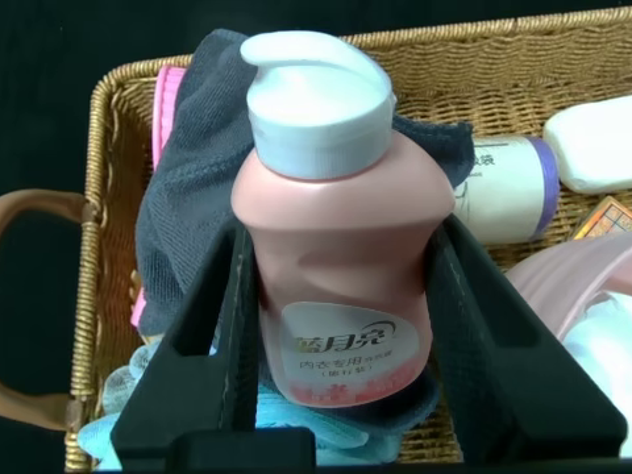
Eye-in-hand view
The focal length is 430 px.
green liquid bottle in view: nope
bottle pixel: (336, 237)
